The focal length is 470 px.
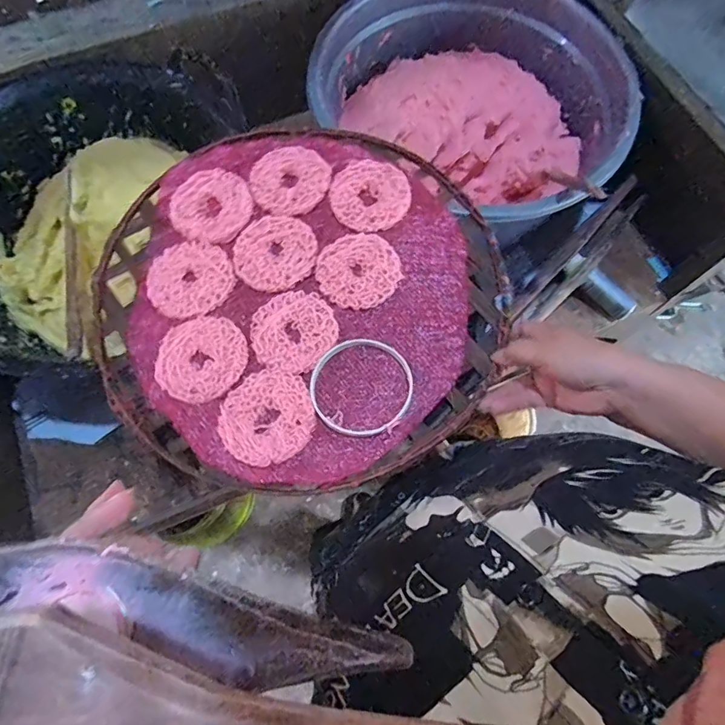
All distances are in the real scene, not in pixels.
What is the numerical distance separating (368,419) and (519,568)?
0.190 metres

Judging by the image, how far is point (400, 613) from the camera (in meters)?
0.266

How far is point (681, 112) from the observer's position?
0.575 meters

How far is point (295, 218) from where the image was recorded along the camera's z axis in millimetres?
474

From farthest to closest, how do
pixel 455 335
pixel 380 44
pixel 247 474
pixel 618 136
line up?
pixel 380 44
pixel 618 136
pixel 455 335
pixel 247 474

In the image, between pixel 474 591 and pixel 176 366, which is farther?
pixel 176 366

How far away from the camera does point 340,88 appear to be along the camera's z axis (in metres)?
0.690

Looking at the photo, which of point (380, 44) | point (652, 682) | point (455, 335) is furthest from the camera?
point (380, 44)

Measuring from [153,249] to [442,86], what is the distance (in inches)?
19.59

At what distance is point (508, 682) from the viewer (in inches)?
8.23

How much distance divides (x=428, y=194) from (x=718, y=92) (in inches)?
22.84

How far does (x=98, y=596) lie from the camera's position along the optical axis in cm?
18.5

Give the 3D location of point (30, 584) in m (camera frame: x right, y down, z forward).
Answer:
(-0.127, 0.085, 0.180)

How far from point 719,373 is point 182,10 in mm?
1648

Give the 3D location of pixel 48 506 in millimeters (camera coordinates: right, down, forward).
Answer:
(-395, 180, 591)

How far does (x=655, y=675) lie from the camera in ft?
0.600

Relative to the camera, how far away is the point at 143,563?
19.1 centimetres

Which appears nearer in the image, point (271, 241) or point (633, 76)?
point (271, 241)

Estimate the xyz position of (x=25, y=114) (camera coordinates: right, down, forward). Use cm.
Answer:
(-44.3, -32.6, 62.0)

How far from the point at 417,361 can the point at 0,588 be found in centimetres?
32.5

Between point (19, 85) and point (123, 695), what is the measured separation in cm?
75.0

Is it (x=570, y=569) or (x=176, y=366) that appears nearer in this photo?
(x=570, y=569)

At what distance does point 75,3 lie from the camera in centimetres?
72.6
